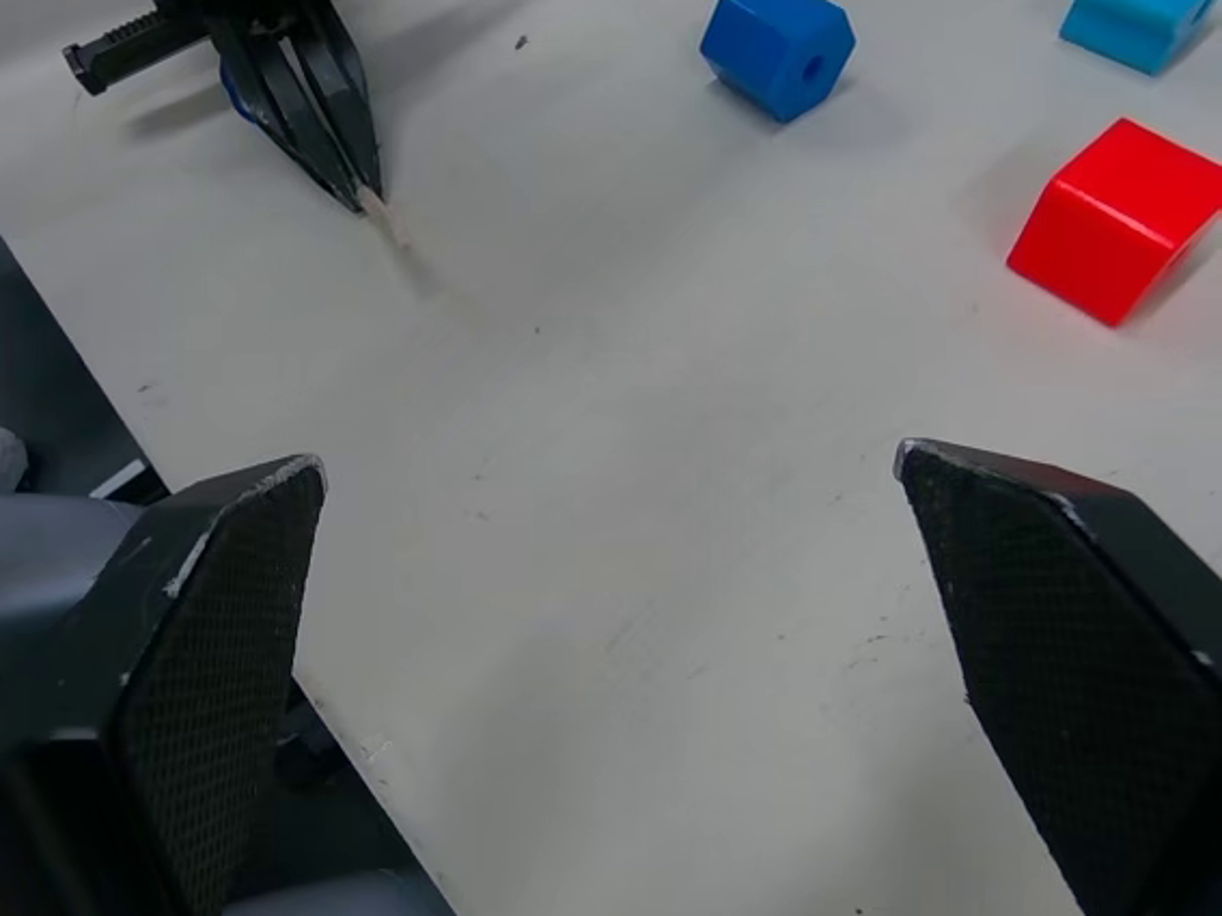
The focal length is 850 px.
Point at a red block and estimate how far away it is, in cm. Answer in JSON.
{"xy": [1128, 205], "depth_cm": 17.5}
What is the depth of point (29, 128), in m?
0.290
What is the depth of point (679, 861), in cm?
14.6
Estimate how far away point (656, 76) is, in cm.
25.8
